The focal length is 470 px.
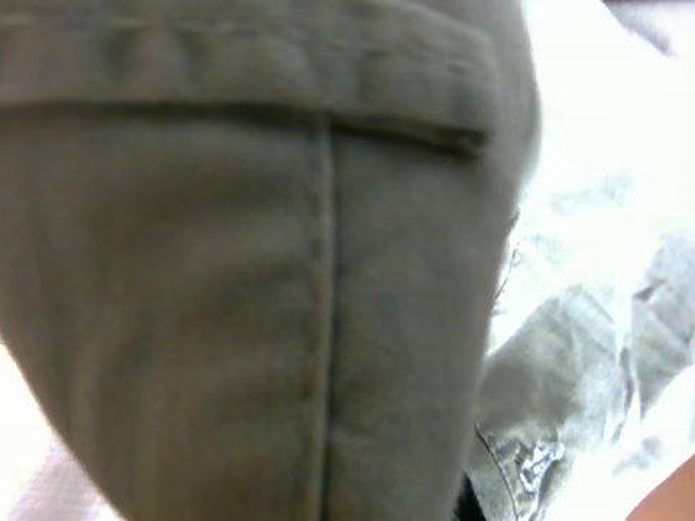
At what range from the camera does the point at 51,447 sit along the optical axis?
159mm

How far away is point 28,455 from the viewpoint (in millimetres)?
156

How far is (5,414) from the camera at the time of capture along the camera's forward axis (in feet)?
0.492

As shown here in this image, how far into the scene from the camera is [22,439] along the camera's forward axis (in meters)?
0.154

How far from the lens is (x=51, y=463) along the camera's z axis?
16.0 cm
